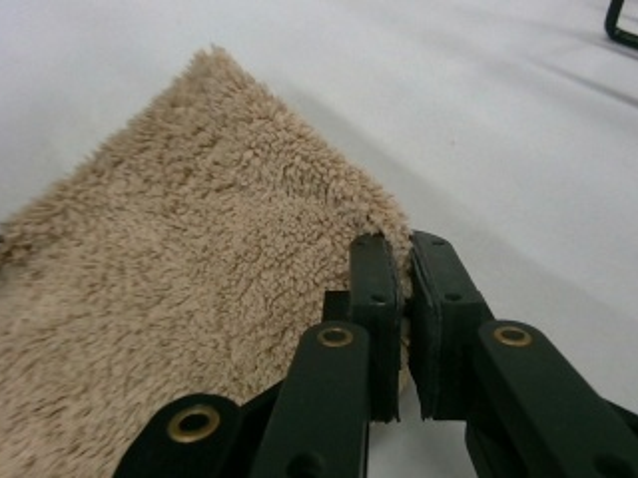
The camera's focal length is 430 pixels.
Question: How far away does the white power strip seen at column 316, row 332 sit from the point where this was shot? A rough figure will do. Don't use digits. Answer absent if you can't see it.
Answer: absent

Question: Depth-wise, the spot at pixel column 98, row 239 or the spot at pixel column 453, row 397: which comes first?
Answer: the spot at pixel column 453, row 397

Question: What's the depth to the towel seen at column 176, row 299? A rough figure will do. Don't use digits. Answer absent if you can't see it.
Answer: twelve centimetres

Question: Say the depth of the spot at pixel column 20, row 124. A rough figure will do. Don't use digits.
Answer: twenty-two centimetres

